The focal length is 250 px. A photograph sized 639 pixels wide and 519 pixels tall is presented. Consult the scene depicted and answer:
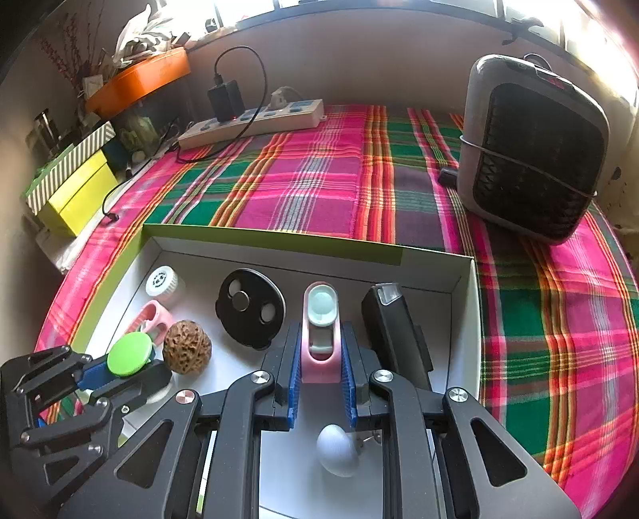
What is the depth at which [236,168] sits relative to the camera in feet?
0.875

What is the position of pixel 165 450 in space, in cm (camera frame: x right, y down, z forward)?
(-4.1, 4.9, 4.3)

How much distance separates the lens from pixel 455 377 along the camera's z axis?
9.5 centimetres

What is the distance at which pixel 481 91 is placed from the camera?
0.098 m

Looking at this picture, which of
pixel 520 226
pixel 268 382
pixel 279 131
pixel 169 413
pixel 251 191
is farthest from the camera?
pixel 279 131

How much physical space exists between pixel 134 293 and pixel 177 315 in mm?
63

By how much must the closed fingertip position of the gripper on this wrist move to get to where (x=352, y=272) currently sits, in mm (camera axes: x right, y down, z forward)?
(19, -34, 12)

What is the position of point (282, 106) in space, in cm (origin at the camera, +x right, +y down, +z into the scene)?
(-5.5, -25.1, 32.2)

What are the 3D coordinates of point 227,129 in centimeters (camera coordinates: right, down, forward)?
(-14.2, -21.8, 32.4)

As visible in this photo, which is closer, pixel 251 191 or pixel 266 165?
pixel 251 191

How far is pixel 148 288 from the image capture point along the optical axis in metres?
0.147

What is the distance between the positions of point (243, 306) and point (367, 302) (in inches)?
2.42

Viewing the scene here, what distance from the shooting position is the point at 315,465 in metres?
0.090

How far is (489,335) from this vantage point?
11.6 cm

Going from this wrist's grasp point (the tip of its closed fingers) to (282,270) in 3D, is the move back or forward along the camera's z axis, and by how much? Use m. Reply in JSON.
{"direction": "forward", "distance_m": 0.030}

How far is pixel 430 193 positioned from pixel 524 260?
0.328 ft

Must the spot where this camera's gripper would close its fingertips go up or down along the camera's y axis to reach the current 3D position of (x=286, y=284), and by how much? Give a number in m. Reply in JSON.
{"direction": "up", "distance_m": 0.026}

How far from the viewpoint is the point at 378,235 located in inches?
6.69

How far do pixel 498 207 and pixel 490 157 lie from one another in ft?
0.129

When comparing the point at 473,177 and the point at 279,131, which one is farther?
the point at 279,131

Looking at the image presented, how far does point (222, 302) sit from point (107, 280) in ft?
0.361

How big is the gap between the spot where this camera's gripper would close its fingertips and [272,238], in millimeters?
60

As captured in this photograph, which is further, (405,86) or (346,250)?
(405,86)

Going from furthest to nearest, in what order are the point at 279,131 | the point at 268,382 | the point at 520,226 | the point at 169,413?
the point at 279,131 → the point at 520,226 → the point at 268,382 → the point at 169,413

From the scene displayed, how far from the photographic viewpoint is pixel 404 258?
0.120m

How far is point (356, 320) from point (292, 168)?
0.178 metres

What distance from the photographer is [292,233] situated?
0.432 ft
